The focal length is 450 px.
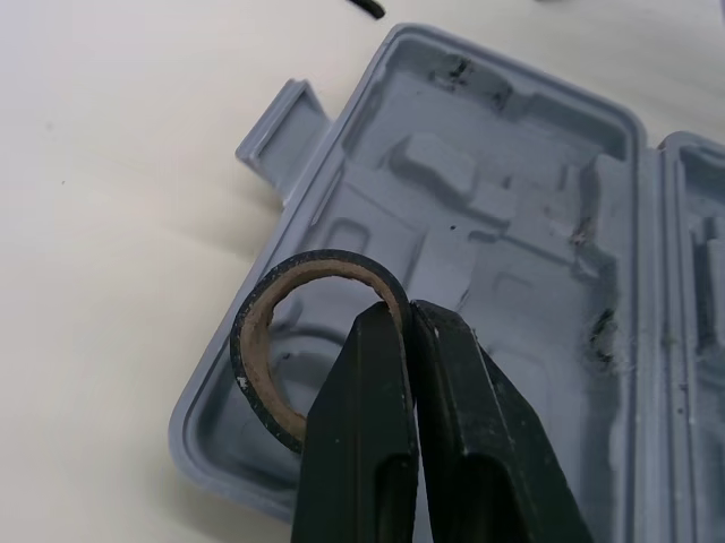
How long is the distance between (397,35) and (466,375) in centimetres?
17.0

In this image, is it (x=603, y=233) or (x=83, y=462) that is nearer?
(x=83, y=462)

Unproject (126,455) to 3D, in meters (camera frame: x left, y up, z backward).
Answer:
(0.062, -0.047, -0.115)

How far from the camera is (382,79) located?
183 millimetres

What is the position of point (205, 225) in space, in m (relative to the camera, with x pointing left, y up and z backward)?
(0.055, 0.017, -0.153)

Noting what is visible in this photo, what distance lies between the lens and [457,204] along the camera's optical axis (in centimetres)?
16.2

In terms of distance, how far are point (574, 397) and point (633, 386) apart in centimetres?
1.8

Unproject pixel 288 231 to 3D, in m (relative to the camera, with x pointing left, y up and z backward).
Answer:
(0.023, 0.013, -0.134)

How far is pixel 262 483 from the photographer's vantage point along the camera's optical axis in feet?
0.34

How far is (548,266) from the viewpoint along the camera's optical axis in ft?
0.55

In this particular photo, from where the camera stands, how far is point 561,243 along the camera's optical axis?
16.9 centimetres

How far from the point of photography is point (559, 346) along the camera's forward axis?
0.496 feet

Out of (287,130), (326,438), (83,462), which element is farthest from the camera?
(287,130)

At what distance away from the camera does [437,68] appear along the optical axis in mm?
203

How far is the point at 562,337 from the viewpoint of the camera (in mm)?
153

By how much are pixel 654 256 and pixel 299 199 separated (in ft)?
0.41

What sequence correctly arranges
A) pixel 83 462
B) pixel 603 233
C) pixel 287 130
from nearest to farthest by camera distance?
pixel 83 462 → pixel 287 130 → pixel 603 233

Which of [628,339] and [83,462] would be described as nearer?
[83,462]

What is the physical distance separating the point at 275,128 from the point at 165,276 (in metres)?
0.06

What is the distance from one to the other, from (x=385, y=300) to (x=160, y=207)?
0.331ft

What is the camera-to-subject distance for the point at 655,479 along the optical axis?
4.67 inches

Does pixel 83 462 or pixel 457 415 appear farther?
pixel 83 462

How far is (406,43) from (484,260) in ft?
0.34
